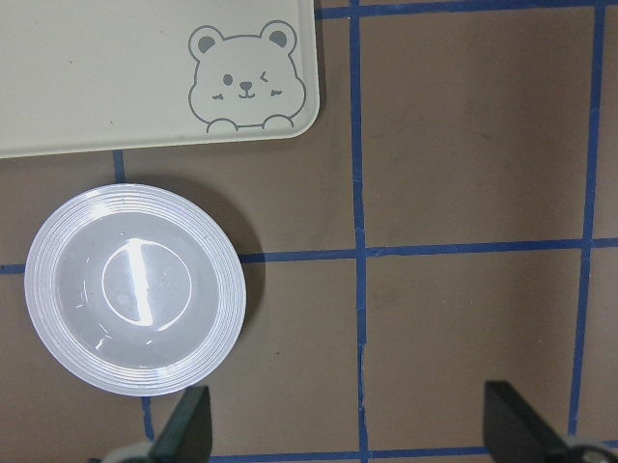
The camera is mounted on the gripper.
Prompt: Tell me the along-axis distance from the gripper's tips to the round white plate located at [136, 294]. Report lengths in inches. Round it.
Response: 12 in.

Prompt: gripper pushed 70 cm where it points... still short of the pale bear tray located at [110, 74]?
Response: Nope.

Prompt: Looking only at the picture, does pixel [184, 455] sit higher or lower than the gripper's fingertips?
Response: Lower.

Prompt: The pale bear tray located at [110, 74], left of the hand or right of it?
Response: Left.

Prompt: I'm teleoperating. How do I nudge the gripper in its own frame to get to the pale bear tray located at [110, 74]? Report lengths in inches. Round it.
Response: 8 in left, 7 in up, 12 in forward.

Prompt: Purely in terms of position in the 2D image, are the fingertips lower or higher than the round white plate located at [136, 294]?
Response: Lower.

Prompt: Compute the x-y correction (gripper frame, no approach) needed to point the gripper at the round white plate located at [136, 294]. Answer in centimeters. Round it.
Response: 20 cm left, 4 cm down.

